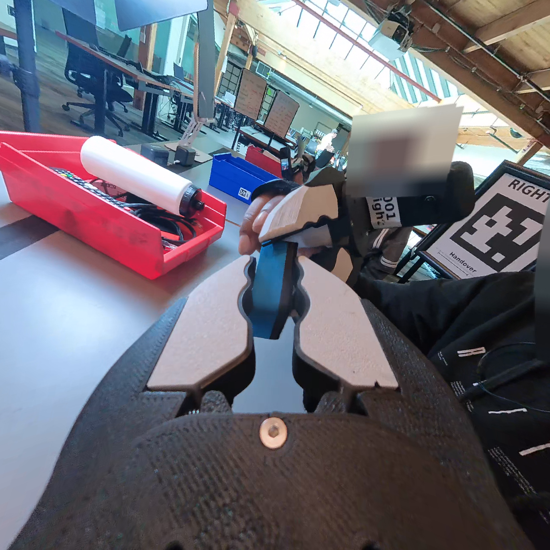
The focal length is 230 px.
- Give the depth of the blue bin near <235, 175> relative to the camera. [cm]
= 79.7
- Camera distance of the red bin near <193, 253> (cm)?
= 42.7
- How far away does the grey table near <59, 312> sit from the point where this was shot (cm)?
= 27.5
- distance camera pixel <478, 53>
[cm]
= 367.5
- What's the depth to the white bottle near <134, 172> (cm)?
= 42.1
- Can you tell if pixel <363, 0> is closer to the camera than the framed marker sign near <491, 232>? Write 1 for yes and 0 for no.
= 0
